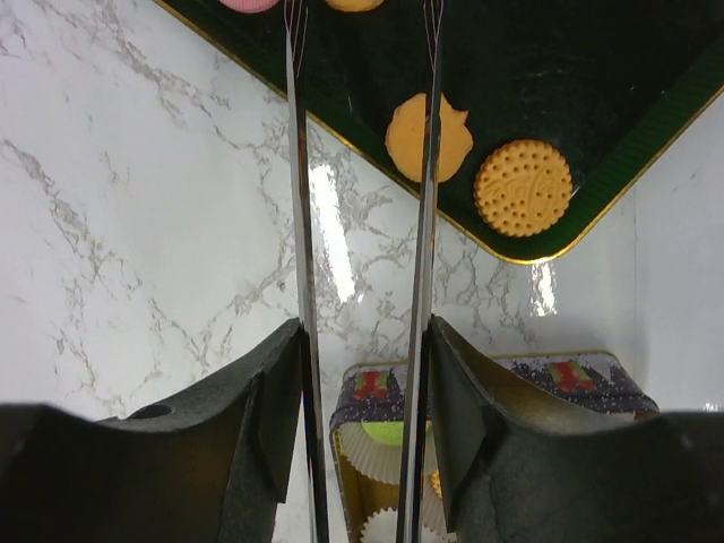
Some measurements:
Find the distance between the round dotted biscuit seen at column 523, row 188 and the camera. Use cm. Maybe 22.0 cm.
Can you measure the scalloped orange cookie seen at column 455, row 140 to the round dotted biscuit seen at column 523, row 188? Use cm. ~4.2 cm
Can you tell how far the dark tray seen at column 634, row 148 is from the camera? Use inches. It's 8.3 in away.
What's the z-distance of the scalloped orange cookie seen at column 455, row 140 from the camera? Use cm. 21.2 cm, roughly.
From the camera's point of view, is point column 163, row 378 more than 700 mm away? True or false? false
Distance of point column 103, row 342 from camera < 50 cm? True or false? true
